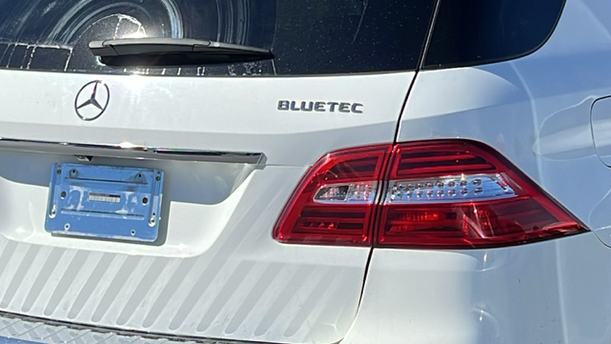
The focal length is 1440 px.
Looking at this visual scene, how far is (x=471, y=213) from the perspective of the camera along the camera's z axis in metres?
2.95

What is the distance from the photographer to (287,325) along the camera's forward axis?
9.99 feet

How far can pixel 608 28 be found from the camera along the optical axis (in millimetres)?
3460

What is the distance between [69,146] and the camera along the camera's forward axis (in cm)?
325

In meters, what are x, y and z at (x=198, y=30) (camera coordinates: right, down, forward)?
(-0.23, -0.31, 3.21)

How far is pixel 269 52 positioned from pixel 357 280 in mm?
533

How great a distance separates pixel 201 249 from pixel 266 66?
42 centimetres

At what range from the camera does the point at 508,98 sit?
303 centimetres

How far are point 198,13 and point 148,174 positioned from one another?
0.38 meters

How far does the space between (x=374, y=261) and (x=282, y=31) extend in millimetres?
550

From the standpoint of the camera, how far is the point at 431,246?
294cm

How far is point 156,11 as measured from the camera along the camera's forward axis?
328cm

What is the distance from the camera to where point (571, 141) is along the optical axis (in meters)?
3.15

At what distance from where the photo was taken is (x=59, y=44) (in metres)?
3.40

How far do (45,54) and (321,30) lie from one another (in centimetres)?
70

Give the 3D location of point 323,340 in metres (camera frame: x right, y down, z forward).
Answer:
(0.04, 0.35, 3.01)

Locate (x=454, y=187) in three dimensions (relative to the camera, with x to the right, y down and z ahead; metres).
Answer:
(0.31, 0.03, 2.95)

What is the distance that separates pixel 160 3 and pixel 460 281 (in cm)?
95
